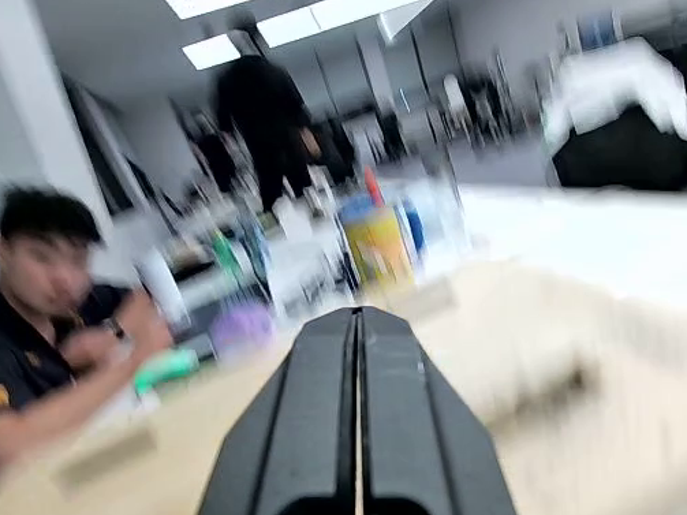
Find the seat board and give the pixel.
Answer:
(547,387)

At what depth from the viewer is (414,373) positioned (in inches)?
2.59

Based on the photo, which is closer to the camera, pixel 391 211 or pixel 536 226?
pixel 391 211

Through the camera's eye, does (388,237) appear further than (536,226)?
No

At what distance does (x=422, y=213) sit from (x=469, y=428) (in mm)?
1039

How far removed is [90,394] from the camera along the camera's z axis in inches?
28.73

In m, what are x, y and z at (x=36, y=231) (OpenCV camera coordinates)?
(-0.623, -0.051, 0.861)

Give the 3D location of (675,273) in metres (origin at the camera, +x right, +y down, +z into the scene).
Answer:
(0.437, 0.022, 0.537)

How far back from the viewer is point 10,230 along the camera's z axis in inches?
33.86

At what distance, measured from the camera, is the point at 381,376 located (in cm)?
6.6

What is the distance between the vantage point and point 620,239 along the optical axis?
0.677 m

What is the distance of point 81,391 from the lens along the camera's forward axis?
729 mm

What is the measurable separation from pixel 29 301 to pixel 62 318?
0.096 metres

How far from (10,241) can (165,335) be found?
353mm

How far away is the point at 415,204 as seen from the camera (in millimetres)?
1089

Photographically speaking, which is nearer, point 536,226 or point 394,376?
point 394,376

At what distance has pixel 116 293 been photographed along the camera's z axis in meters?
1.184
